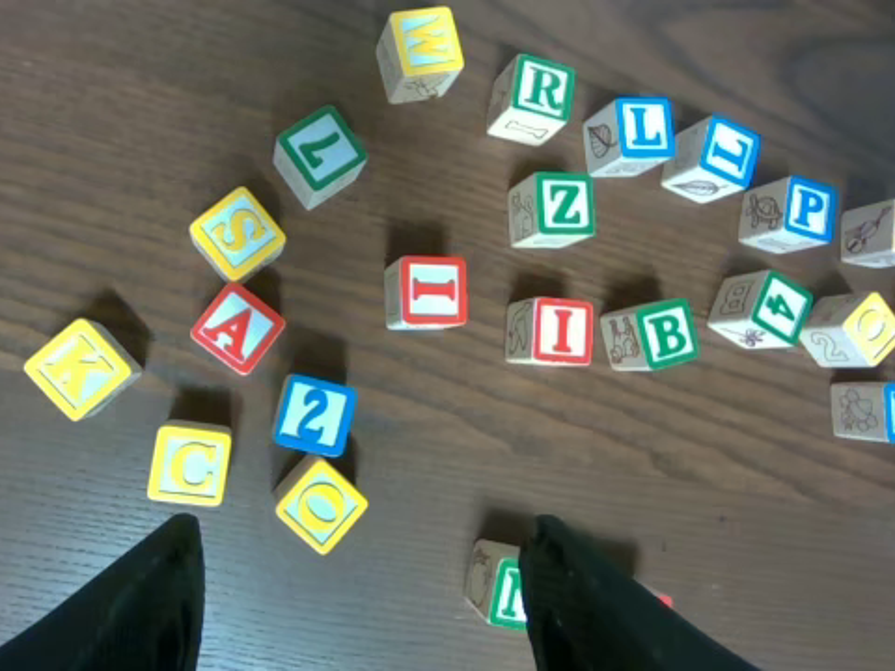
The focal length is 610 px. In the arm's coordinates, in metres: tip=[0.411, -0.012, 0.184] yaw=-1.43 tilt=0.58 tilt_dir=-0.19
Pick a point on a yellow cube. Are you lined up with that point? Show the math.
Yellow cube: pixel (239, 239)
Going straight down, the gripper lands at: (267, 445)
Offset right in the picture ≈ -0.016 m
Offset up in the picture ≈ 0.088 m
Picture right, in the arm's axes = (cos(yaw), sin(yaw)) = (cos(-1.43), sin(-1.43)) = (0.140, -0.990)
Picture up, in the arm's axes = (-sin(yaw), cos(yaw)) = (0.990, 0.140)
Move = offset right * picture right + offset up * picture up = -0.016 * (0.140, -0.990) + 0.088 * (0.990, 0.140) = (0.085, 0.028) m
Goal = tip + move = (0.411, -0.012) + (0.085, 0.028) = (0.496, 0.016) m
Length of the move = sqrt(0.085^2 + 0.028^2) = 0.089 m
Lined up (within 0.02 m)? 0.089 >= 0.02, so no
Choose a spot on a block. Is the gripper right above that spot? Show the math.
Block: pixel (82, 369)
Going straight down, the gripper lands at: (267, 445)
Offset right in the picture ≈ -0.075 m
Offset up in the picture ≈ 0.032 m
Picture right, in the arm's axes = (cos(yaw), sin(yaw)) = (cos(-1.43), sin(-1.43)) = (0.140, -0.990)
Picture up, in the arm's axes = (-sin(yaw), cos(yaw)) = (0.990, 0.140)
Move = offset right * picture right + offset up * picture up = -0.075 * (0.140, -0.990) + 0.032 * (0.990, 0.140) = (0.021, 0.079) m
Goal = tip + move = (0.411, -0.012) + (0.021, 0.079) = (0.432, 0.067) m
Length of the move = sqrt(0.021^2 + 0.079^2) = 0.082 m
Lined up (within 0.02 m)? 0.082 >= 0.02, so no
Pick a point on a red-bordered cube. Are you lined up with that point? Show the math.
Red-bordered cube: pixel (239, 325)
Going straight down, the gripper lands at: (267, 445)
Offset right in the picture ≈ -0.015 m
Offset up in the picture ≈ 0.052 m
Picture right, in the arm's axes = (cos(yaw), sin(yaw)) = (cos(-1.43), sin(-1.43)) = (0.140, -0.990)
Picture up, in the arm's axes = (-sin(yaw), cos(yaw)) = (0.990, 0.140)
Move = offset right * picture right + offset up * picture up = -0.015 * (0.140, -0.990) + 0.052 * (0.990, 0.140) = (0.049, 0.022) m
Goal = tip + move = (0.411, -0.012) + (0.049, 0.022) = (0.460, 0.010) m
Length of the move = sqrt(0.049^2 + 0.022^2) = 0.054 m
Lined up (within 0.02 m)? 0.054 >= 0.02, so no
